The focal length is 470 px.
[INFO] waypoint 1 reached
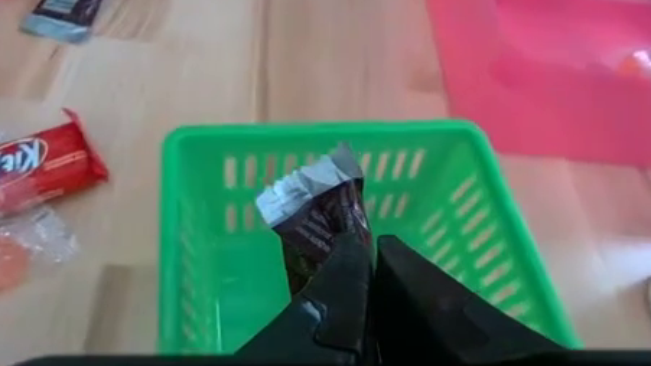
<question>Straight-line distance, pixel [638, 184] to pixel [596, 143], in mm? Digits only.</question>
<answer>39</answer>
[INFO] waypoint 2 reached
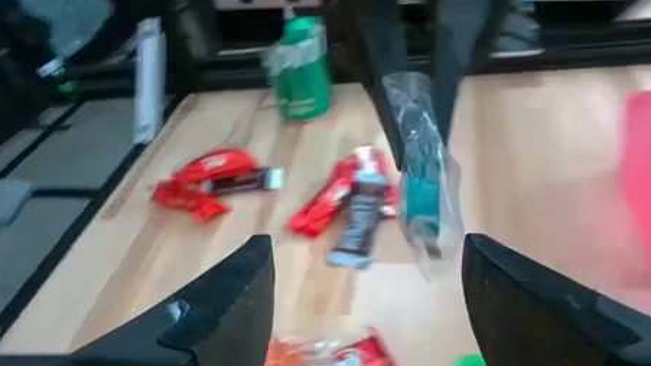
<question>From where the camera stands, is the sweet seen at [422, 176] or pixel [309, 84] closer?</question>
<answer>sweet seen at [422, 176]</answer>
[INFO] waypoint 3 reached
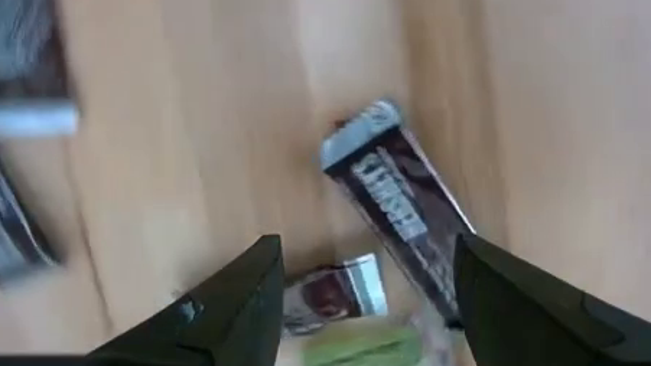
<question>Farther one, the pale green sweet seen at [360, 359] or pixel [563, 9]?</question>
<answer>pale green sweet seen at [360, 359]</answer>
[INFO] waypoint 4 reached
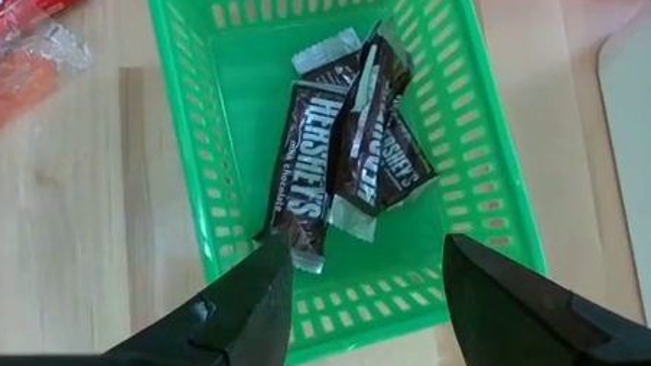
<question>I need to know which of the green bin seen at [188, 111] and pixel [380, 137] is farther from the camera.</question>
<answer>pixel [380, 137]</answer>
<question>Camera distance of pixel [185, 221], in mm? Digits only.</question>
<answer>207</answer>
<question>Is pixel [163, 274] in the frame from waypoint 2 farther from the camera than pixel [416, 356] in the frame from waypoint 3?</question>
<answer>Yes</answer>
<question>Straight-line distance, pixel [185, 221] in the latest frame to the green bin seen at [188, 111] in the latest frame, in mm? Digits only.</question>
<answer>63</answer>
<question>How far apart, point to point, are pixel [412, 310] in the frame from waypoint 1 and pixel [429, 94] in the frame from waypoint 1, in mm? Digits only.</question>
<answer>207</answer>
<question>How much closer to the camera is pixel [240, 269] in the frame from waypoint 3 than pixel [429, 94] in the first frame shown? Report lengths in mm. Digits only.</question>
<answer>179</answer>
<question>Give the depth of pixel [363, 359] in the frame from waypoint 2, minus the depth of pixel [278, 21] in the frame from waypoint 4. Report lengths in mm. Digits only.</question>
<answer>75</answer>
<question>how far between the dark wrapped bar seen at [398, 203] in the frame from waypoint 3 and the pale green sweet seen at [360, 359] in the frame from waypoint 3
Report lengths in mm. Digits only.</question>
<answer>60</answer>
